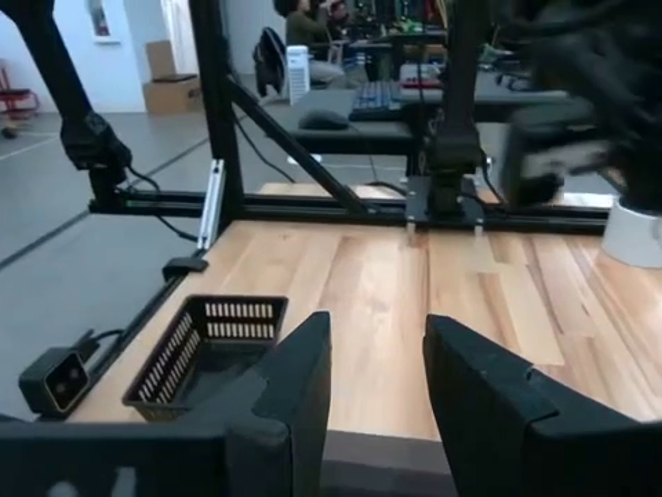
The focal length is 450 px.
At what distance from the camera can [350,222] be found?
750mm

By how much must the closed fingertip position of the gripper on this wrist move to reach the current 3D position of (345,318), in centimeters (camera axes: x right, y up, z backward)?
(0.5, -6.3, -42.0)

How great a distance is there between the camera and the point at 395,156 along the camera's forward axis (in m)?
1.077

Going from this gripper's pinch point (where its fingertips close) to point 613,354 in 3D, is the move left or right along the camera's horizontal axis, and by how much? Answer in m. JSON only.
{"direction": "right", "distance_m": 0.284}

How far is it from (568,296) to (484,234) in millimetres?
181

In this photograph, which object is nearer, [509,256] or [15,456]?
[15,456]

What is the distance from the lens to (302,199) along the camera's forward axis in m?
0.812

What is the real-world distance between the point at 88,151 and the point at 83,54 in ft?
17.087

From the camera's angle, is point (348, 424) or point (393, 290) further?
point (393, 290)

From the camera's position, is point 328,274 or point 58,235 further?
point 58,235

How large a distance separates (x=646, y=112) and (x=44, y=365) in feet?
1.563

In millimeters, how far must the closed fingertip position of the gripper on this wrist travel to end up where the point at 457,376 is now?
28

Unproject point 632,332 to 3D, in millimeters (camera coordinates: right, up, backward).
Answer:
(338, -93, -490)

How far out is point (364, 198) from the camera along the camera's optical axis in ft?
2.612

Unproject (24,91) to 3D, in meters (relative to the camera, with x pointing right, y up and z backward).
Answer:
(-3.368, 1.722, -4.967)

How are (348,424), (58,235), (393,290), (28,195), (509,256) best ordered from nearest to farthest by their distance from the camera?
(348,424), (393,290), (509,256), (58,235), (28,195)

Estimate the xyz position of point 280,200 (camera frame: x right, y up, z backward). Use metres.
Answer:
(-0.091, 0.087, -0.819)

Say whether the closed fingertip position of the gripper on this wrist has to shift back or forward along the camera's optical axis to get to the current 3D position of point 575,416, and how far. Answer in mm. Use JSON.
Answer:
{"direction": "back", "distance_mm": 50}

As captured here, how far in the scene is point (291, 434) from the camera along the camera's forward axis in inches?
2.28

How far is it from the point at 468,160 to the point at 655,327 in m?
0.325

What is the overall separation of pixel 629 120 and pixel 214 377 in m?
0.400

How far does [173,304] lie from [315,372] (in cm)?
52.6

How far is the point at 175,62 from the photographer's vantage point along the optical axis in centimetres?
526.9

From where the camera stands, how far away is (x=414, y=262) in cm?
63.6

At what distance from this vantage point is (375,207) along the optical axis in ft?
2.483

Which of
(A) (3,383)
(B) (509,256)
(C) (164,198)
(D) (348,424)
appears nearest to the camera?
(D) (348,424)

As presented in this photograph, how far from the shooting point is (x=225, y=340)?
49.5 centimetres
